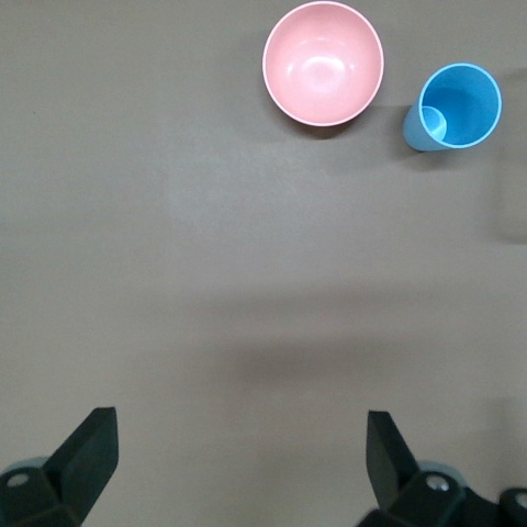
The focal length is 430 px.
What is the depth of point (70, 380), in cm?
56.8
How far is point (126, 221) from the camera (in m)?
0.55
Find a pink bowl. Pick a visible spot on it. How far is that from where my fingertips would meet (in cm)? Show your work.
Where the fingertips would meet: at (246, 419), depth ≈ 16.4 cm
Pink bowl: at (323, 54), depth ≈ 50.7 cm
Ahead = object depth - fingertip depth = 50.7 - 16.4 = 34.3 cm
Right of the fingertips ≈ 7.0 cm
Down from the fingertips ≈ -31.3 cm
Total distance = √(ahead² + right² + down²) = √(34.3² + 7.0² + (-31.3)²) = 47.0 cm
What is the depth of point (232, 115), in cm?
53.1
